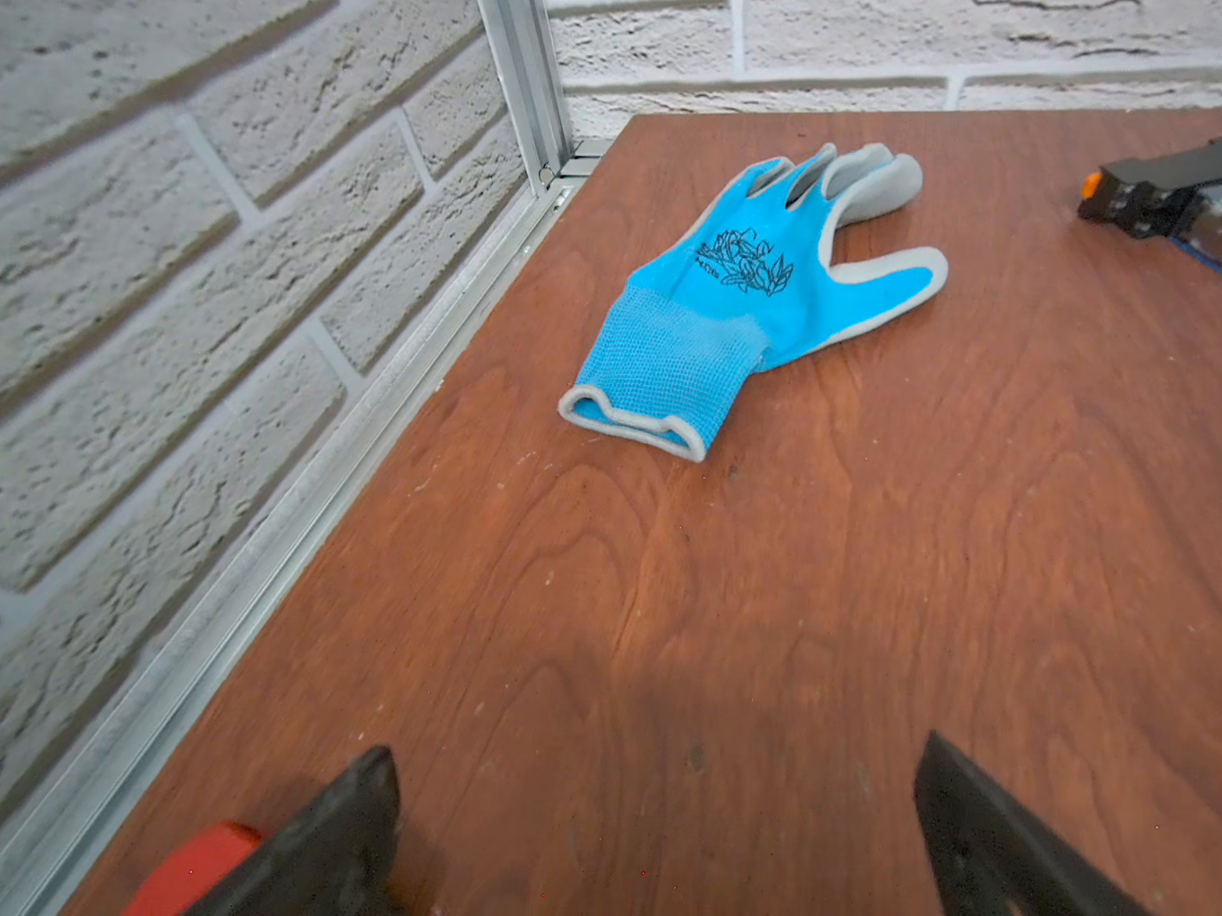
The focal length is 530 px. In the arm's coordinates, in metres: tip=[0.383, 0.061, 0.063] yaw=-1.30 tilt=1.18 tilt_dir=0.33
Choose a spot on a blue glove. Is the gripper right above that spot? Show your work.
Blue glove: pixel (742, 304)
Spot straight below the gripper: (687, 815)
Gap right in the image ≈ 0.032 m
Gap up in the image ≈ 0.180 m
Image right, in the arm's axes = (cos(yaw), sin(yaw)) = (cos(-1.30), sin(-1.30)) = (0.267, -0.964)
Image up, in the arm's axes = (-sin(yaw), cos(yaw)) = (0.964, 0.267)
Move = gap right × image right + gap up × image up = 0.032 × (0.267, -0.964) + 0.180 × (0.964, 0.267) = (0.182, 0.017) m
Target = tip + move = (0.383, 0.061) + (0.182, 0.017) = (0.565, 0.078) m
Length of the move = √(0.182² + 0.017²) = 0.183 m
Lined up (within 0.02 m)? 0.183 ≥ 0.02, so no
